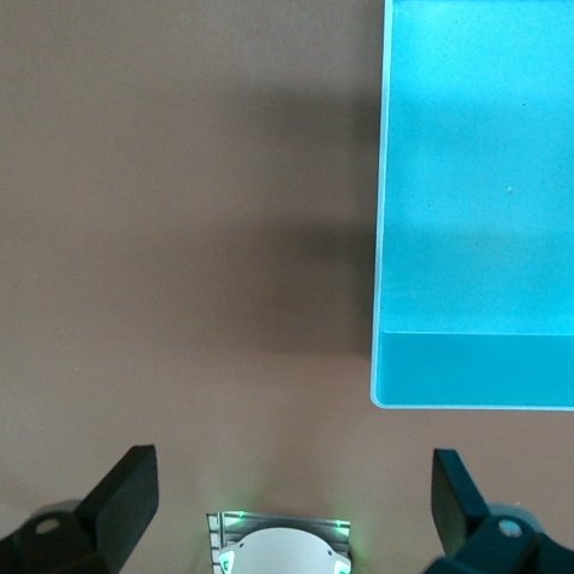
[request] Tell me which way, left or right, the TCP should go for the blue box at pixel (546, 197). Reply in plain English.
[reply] Relative to the end effector, the blue box at pixel (546, 197) falls on the right.
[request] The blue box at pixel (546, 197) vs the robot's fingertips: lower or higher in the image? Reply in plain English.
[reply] The blue box at pixel (546, 197) is higher in the image.
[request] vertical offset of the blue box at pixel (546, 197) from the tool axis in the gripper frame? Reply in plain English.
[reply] The up/down move of the end effector in its own frame that lines it up with the blue box at pixel (546, 197) is 11.2 centimetres up.
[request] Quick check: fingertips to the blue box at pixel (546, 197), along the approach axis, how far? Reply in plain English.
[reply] Looking down the gripper's axis, the fingertips are behind the blue box at pixel (546, 197) by 26.1 centimetres.
